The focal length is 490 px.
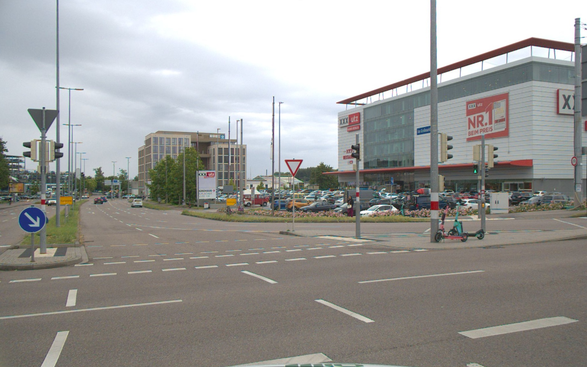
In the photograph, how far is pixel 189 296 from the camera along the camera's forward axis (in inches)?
309

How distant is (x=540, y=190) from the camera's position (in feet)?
257

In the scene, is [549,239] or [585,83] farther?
[585,83]

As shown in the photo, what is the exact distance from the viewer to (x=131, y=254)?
14428 mm

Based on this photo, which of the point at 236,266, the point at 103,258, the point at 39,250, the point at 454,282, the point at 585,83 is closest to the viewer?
the point at 454,282

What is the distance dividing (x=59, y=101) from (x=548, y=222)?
2486 cm

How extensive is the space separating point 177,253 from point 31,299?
21.3 ft

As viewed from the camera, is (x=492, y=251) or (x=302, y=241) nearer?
(x=492, y=251)

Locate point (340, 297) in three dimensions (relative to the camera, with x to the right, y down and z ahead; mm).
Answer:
(627, 1644, 7305)

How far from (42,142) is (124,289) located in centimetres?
791

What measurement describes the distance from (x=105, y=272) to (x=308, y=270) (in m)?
4.59

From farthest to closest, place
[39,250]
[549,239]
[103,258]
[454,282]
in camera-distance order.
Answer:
1. [39,250]
2. [549,239]
3. [103,258]
4. [454,282]

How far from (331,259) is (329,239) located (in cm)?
608

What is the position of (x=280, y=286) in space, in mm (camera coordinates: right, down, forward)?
(-304, 1718, 8414)

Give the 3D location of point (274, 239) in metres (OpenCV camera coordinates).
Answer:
(-0.90, 2.12, 18.45)

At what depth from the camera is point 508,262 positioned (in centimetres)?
1032

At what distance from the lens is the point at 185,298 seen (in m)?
7.76

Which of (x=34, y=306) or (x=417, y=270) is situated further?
(x=417, y=270)

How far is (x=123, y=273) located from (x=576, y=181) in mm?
30677

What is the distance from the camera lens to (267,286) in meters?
8.47

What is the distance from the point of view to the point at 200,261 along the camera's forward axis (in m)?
12.2

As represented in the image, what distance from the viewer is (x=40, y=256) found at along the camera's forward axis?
14.6m

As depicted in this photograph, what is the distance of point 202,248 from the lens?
51.7 feet
